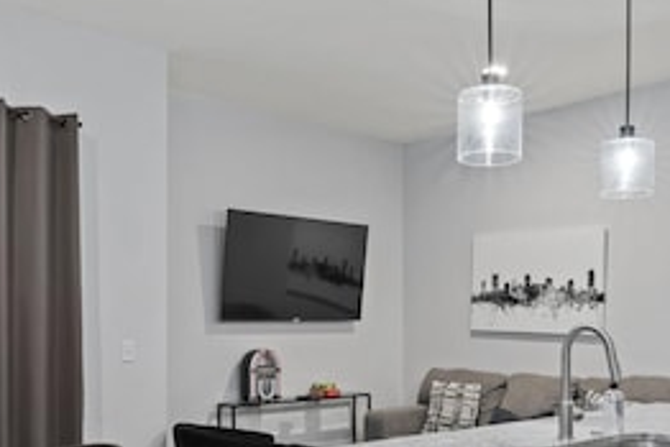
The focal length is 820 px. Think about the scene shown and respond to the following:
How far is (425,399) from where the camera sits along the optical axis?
256 inches

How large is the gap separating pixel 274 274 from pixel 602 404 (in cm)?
345

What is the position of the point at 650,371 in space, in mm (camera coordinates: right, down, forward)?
(2102, 986, 5308)

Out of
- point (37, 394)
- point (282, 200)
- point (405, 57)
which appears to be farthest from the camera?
point (282, 200)

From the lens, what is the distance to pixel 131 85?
4.82 m

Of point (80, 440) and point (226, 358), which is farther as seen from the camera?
point (226, 358)

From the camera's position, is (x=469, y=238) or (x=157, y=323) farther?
(x=469, y=238)

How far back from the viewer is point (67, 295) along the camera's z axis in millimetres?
4288

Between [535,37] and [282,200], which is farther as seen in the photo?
[282,200]

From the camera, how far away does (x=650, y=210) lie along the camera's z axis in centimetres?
547

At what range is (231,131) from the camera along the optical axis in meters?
6.05

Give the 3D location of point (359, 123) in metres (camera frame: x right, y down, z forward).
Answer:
(0.20, -0.75, 6.61)

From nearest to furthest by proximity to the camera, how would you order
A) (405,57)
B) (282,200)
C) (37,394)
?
(37,394) < (405,57) < (282,200)

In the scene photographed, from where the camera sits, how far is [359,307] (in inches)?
262

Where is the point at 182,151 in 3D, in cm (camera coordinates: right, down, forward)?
(-102, -46, 576)

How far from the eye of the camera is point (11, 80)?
4.34 metres

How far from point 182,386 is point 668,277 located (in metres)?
3.32

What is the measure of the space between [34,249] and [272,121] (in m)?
2.52

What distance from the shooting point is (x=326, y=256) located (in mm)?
6422

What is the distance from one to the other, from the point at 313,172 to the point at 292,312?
113 centimetres

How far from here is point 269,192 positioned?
6221mm

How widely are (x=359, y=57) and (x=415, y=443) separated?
124 inches

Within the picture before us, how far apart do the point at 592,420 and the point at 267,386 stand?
3251 millimetres
